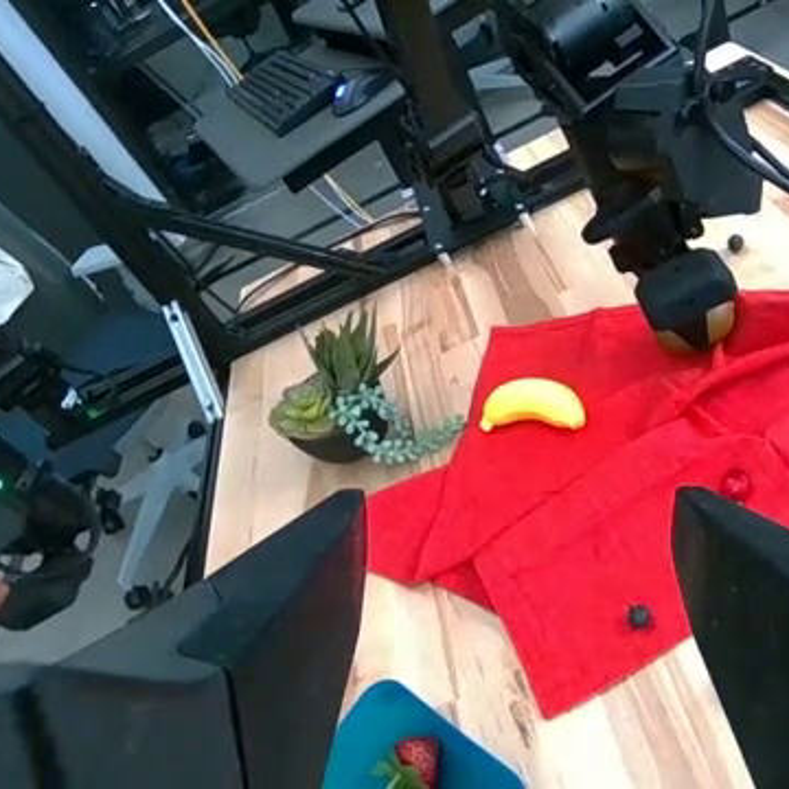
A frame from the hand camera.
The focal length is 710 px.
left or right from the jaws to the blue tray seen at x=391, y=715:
left
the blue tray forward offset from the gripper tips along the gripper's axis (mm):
238
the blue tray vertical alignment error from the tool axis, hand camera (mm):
down by 278
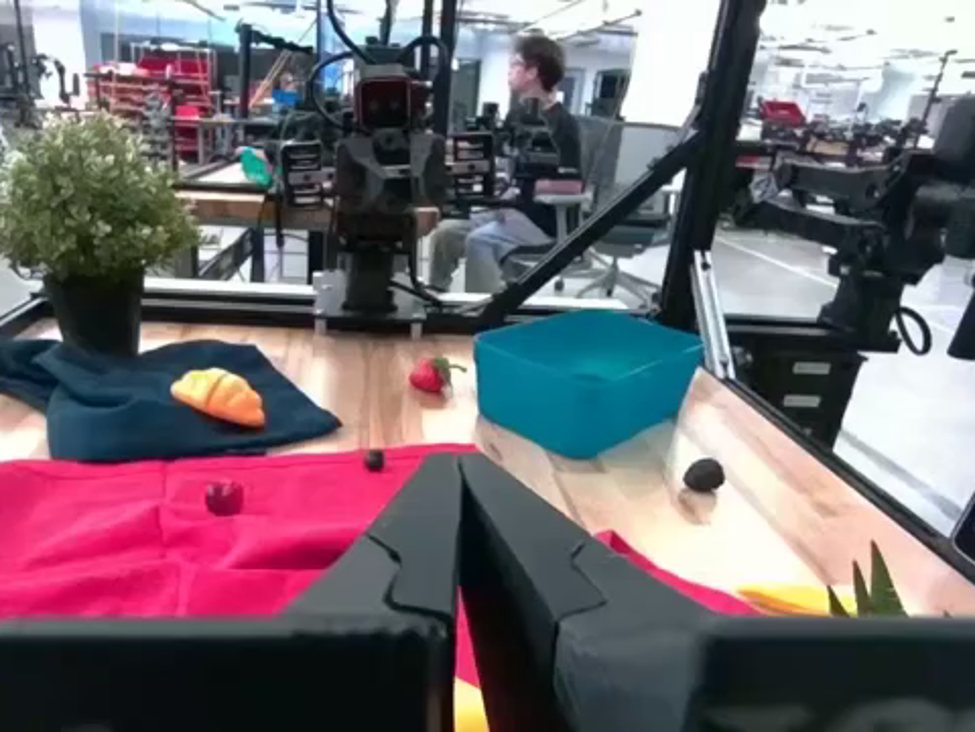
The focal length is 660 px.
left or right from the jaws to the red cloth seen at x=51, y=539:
left
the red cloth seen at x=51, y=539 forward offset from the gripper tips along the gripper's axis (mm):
218
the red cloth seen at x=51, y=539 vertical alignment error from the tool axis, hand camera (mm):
down by 160
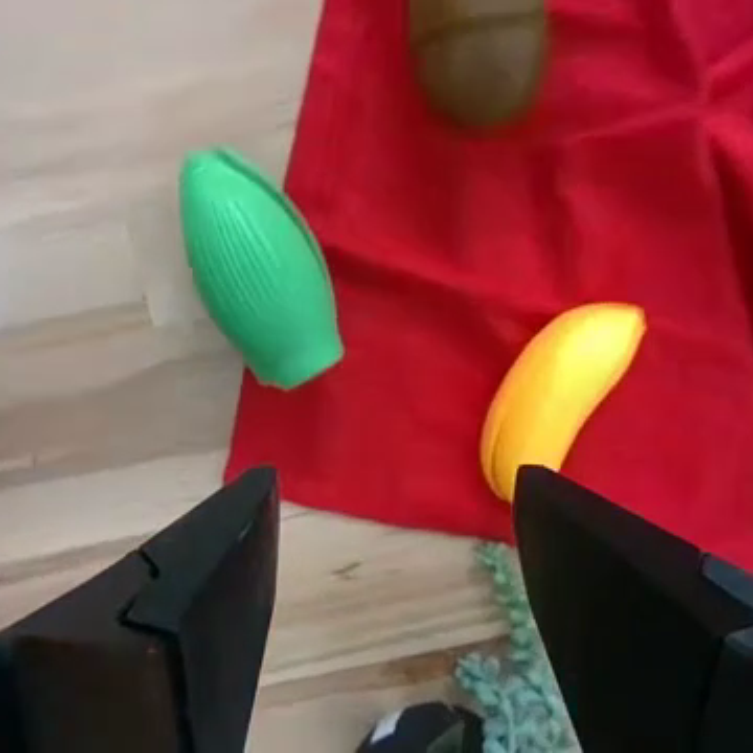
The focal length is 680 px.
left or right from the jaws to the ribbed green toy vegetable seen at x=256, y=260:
left
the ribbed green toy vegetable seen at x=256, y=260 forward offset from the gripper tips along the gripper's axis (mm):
139
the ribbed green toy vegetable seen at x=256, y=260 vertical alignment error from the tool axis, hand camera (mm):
up by 15
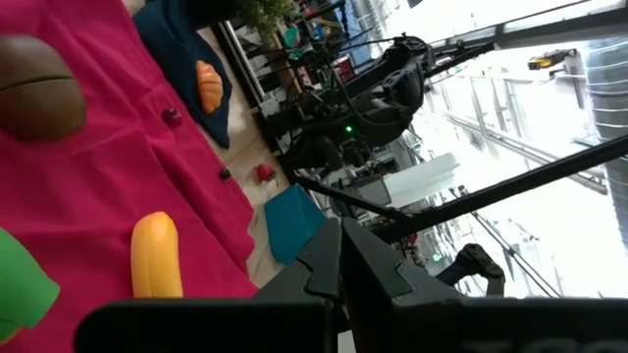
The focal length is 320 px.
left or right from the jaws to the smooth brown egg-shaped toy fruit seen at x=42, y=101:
left
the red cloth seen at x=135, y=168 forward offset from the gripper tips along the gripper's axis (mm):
170
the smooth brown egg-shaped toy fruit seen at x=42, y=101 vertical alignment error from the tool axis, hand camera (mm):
up by 35
